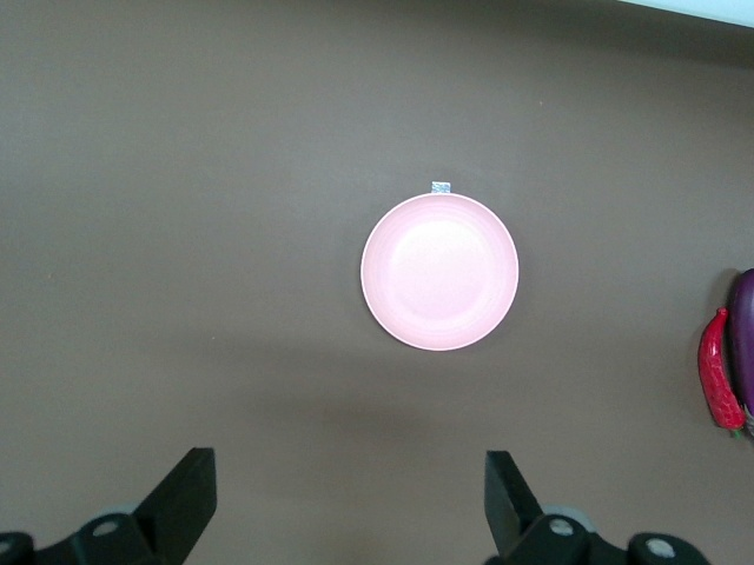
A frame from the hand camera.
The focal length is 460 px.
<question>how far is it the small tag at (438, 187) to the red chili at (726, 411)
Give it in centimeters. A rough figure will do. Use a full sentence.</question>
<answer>Measured point to point, the small tag at (438, 187) and the red chili at (726, 411) are 49 cm apart.</answer>
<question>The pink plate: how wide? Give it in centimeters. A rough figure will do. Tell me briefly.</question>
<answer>The pink plate is approximately 20 cm in width.</answer>
